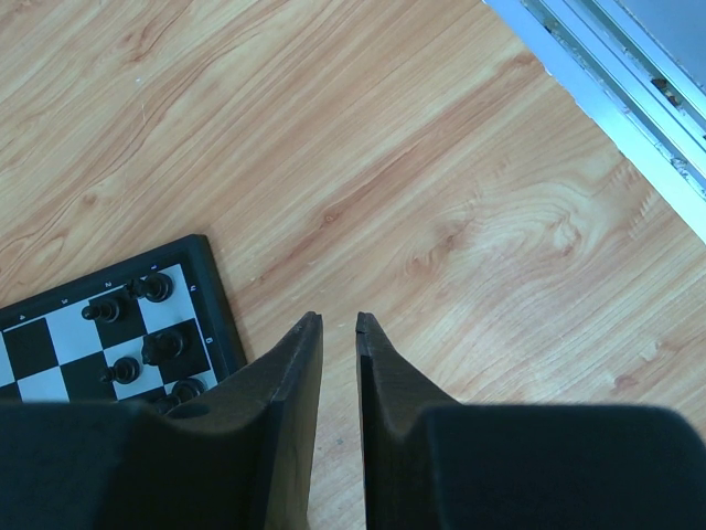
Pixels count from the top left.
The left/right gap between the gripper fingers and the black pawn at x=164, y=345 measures 10.1 cm to the left.
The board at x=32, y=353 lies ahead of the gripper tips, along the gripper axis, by 6.3 cm.
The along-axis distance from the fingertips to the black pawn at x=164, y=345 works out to 5.3 cm.
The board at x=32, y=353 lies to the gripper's left.
